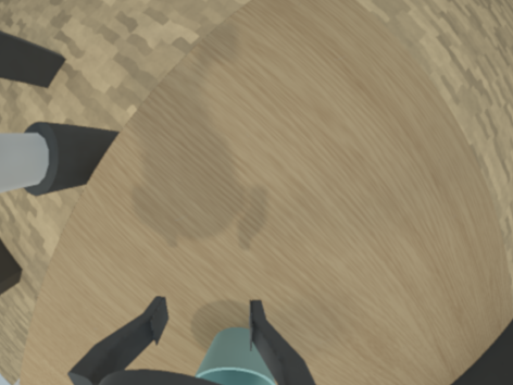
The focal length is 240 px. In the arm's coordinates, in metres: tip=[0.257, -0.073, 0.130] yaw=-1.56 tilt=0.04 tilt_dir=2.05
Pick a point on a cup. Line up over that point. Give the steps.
Cup: pixel (239, 358)
Where the gripper would land: (220, 266)
Error right in the image ≈ 0.023 m
Error up in the image ≈ -0.068 m
Image right, in the arm's axes = (cos(yaw), sin(yaw)) = (cos(-1.56), sin(-1.56)) = (0.011, -1.000)
Image up, in the arm's axes = (-sin(yaw), cos(yaw)) = (1.000, 0.011)
Move = error right × image right + error up × image up = 0.023 × (0.011, -1.000) + (-0.068) × (1.000, 0.011) = (-0.068, -0.024) m
New position = tip + move = (0.257, -0.073) + (-0.068, -0.024) = (0.189, -0.097) m
Length of the move = √((-0.068)² + (-0.024)²) = 0.072 m
Already lined up (within 0.02 m)? 0.072 ≥ 0.02, so no
